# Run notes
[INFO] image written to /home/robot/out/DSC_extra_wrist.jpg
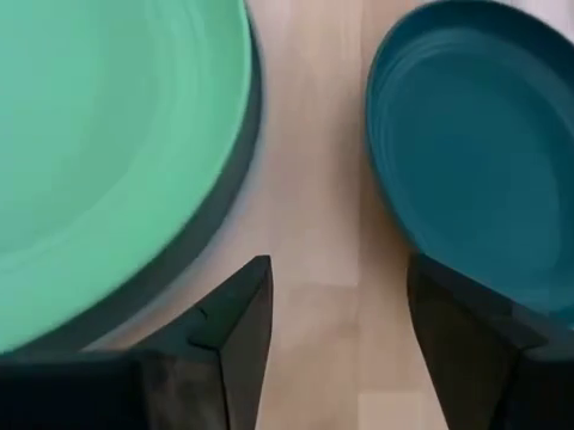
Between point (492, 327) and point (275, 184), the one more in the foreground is point (492, 327).
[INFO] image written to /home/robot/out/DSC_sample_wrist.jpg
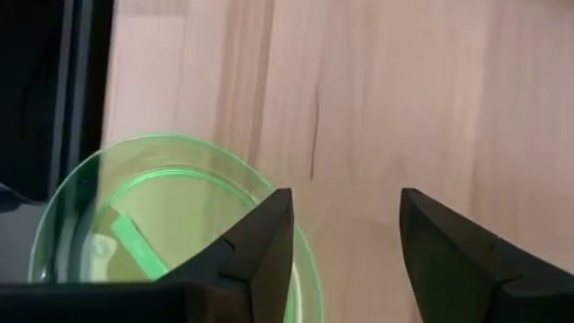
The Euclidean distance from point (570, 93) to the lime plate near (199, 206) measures 17 cm.
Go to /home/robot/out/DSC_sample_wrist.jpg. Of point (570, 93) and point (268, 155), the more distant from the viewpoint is point (268, 155).
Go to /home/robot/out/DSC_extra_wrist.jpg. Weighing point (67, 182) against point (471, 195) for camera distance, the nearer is point (67, 182).
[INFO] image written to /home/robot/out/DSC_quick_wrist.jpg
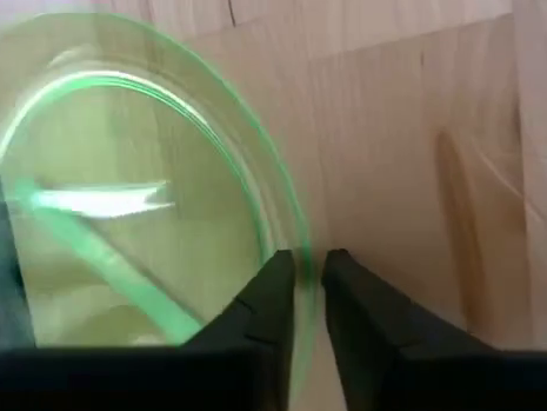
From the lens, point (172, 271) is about 13 cm away.
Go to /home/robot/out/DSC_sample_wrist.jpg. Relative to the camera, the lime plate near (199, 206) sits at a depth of 19 cm.
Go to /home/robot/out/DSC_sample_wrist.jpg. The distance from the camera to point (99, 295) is 4 cm.
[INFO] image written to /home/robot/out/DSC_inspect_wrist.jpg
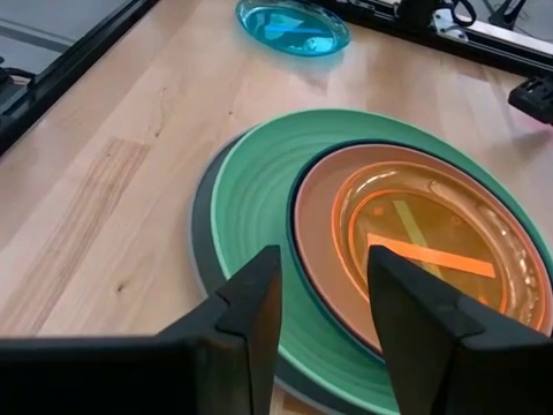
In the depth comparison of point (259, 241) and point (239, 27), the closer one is point (259, 241).
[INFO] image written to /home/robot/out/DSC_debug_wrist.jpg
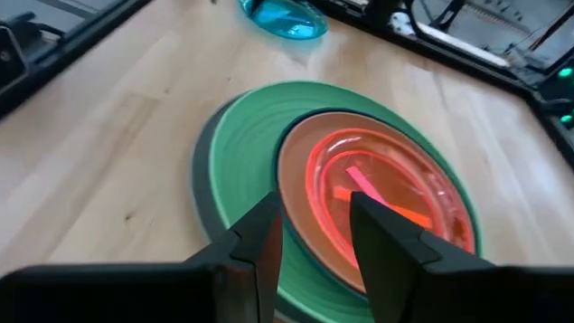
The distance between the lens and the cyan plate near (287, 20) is 49 cm.
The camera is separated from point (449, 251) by 6 cm.
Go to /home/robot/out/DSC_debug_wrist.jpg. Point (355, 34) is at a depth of 56 cm.
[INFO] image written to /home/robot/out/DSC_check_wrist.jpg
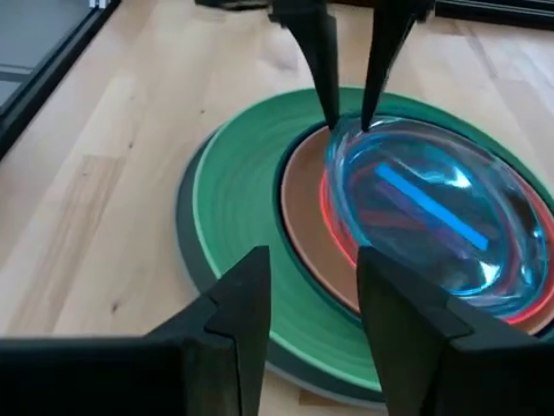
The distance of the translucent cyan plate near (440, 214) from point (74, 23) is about 46 cm.
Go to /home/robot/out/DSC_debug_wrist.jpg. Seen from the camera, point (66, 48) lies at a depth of 30 cm.
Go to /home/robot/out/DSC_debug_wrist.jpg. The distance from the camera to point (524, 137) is 51 cm.
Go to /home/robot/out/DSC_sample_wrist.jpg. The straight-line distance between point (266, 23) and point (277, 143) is 6 cm.
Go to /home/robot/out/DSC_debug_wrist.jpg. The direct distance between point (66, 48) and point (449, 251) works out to 38 cm.
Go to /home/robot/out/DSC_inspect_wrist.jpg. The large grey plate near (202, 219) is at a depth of 26 cm.
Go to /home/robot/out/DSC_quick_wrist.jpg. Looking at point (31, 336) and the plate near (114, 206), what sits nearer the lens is the plate near (114, 206).
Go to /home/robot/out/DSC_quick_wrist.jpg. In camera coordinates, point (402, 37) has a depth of 9 cm.
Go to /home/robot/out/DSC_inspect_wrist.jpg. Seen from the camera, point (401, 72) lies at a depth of 50 cm.
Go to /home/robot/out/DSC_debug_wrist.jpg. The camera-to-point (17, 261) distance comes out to 18 cm.
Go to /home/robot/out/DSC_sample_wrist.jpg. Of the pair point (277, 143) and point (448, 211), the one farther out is point (277, 143).
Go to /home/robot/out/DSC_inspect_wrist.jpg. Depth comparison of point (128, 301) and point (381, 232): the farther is point (381, 232).
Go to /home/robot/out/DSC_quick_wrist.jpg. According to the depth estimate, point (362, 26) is 9 cm from the camera.
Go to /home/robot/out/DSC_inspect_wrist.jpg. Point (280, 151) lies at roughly 30 cm from the camera.
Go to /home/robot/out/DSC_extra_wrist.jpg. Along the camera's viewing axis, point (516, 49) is 25 cm out.
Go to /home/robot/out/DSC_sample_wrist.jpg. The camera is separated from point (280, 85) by 18 cm.
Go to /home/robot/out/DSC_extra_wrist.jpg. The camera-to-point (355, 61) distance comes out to 23 cm.
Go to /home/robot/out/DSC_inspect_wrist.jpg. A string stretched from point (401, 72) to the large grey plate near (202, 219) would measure 38 cm.
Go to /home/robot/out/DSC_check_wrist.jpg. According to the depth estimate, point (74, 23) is 44 cm from the camera.
